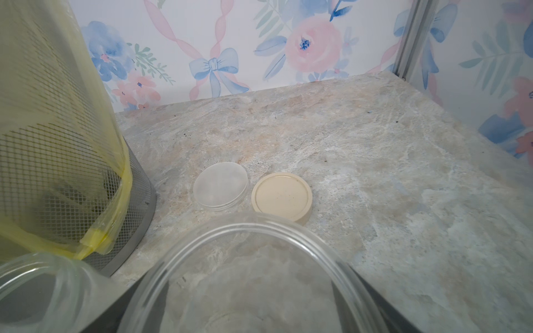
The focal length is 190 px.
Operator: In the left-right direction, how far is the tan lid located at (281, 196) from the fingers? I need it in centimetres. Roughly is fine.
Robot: right 3 cm
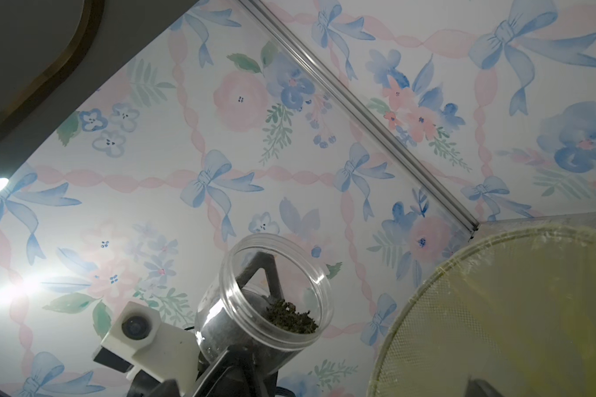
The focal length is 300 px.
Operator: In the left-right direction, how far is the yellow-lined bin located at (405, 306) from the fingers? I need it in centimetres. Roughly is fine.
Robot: right 9 cm
